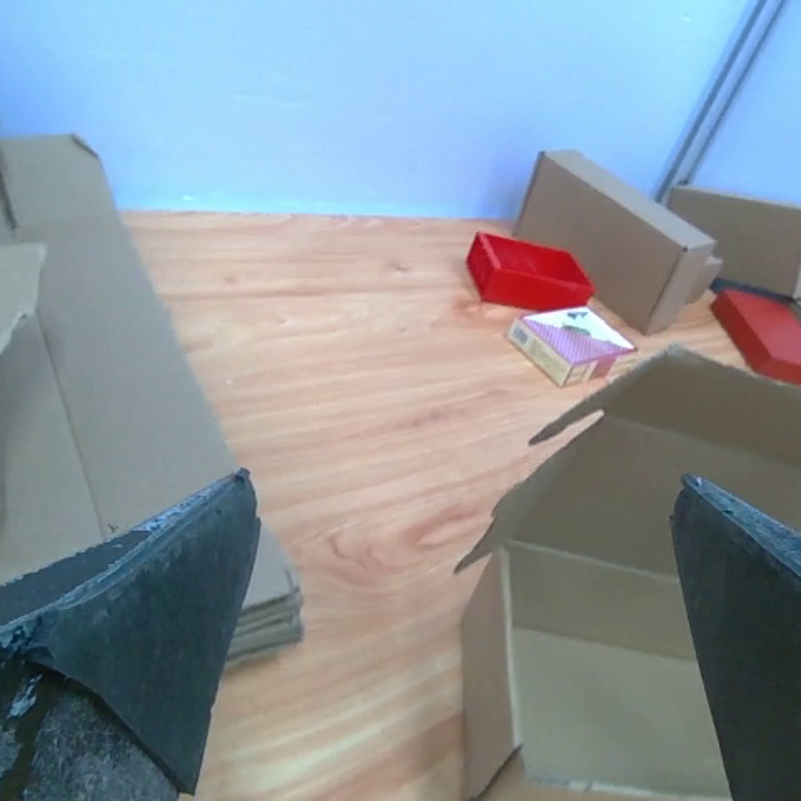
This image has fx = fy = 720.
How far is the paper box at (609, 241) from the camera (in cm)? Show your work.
True size ≈ 18.9 cm
Edges: (528, 188), (692, 295)
Apparent size = √((692 − 528)² + (295 − 188)²) = 196 px
Depth = focal length × true size ÷ apparent size = 720 × 18.9 ÷ 196 = 69.4 cm
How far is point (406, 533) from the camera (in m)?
0.38
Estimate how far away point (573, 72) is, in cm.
70.4
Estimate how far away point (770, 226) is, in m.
0.78
